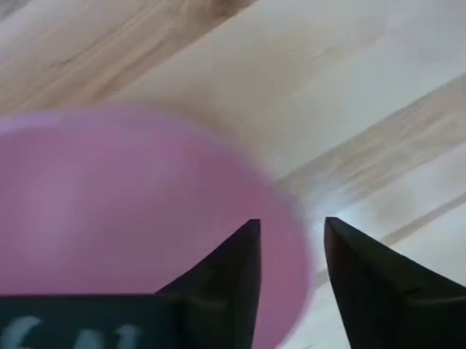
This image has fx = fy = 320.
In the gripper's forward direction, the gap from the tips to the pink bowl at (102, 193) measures six centimetres.
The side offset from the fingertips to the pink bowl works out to nine centimetres to the left.
